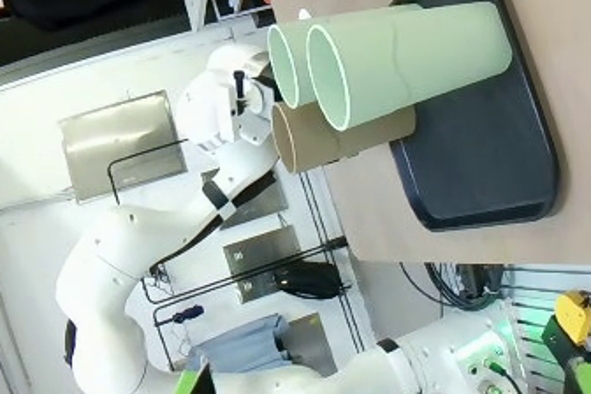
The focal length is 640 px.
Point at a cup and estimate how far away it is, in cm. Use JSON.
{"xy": [380, 64], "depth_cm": 47.3}
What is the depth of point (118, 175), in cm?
394.4
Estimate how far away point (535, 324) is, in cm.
94.1
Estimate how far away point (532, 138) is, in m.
0.544
